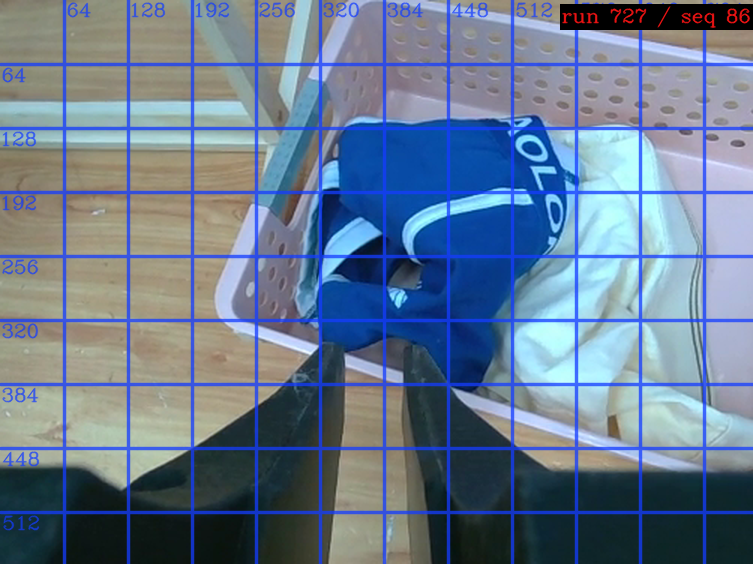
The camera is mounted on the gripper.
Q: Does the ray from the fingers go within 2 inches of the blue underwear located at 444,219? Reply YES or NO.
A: NO.
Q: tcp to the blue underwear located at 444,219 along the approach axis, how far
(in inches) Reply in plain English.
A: About 5.1 inches.
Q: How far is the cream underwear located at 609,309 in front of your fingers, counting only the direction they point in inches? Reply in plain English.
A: About 4.7 inches.
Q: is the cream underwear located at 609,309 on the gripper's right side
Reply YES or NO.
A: YES.
